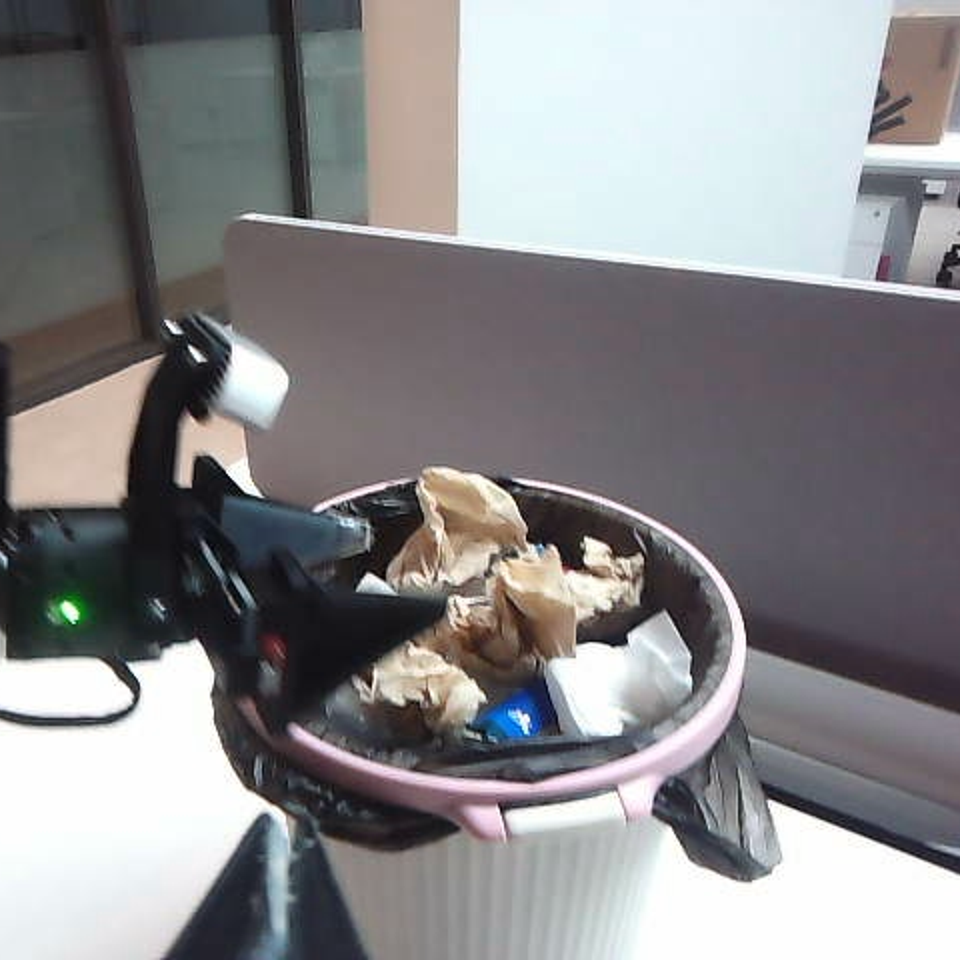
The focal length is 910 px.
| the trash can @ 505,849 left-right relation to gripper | right |
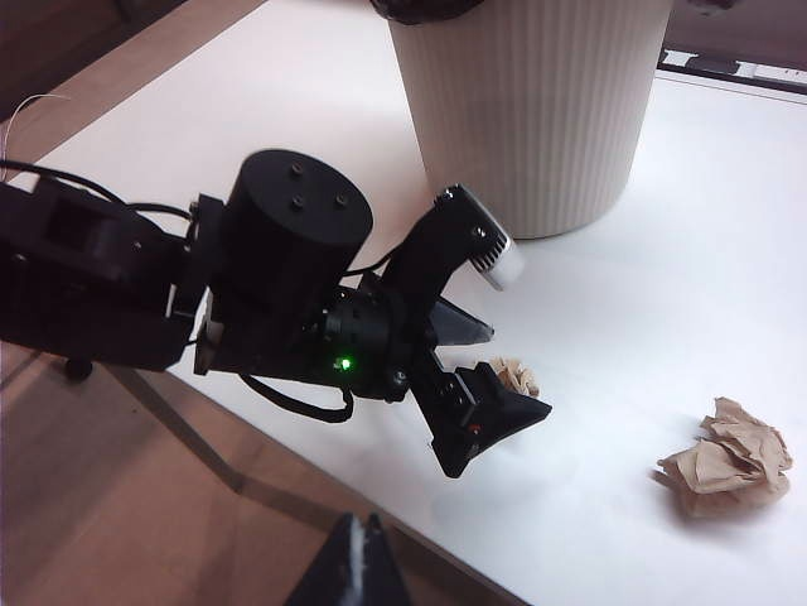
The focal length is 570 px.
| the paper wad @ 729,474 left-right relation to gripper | right |
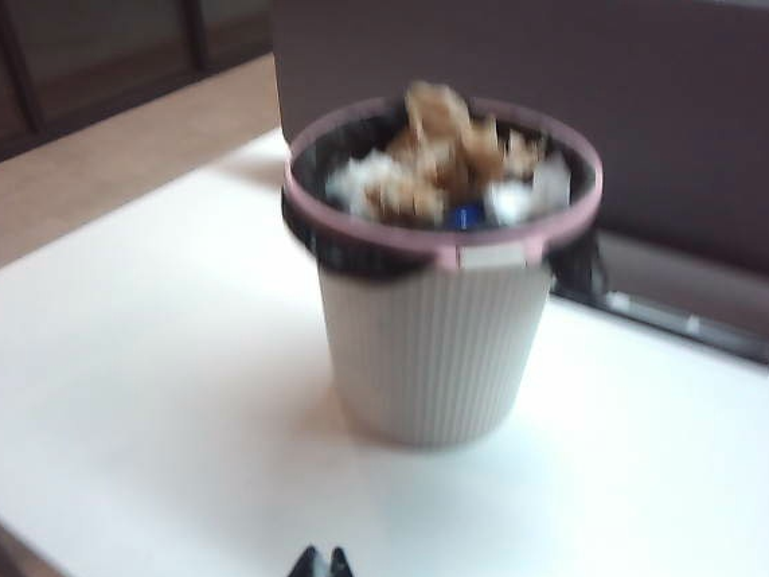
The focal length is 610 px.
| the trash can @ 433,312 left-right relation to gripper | right |
